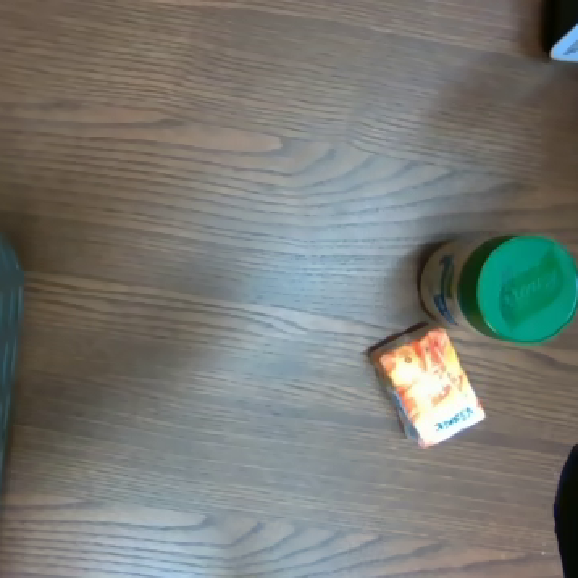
the orange packet located at (422, 376) breadth:
52 mm
the orange packet located at (422, 376) max extent:
80 mm
the round green-lidded jar located at (501, 281) or the orange packet located at (422, 376) farther away:
The orange packet
the orange packet located at (422, 376) distance from the round green-lidded jar located at (501, 281):
90 mm
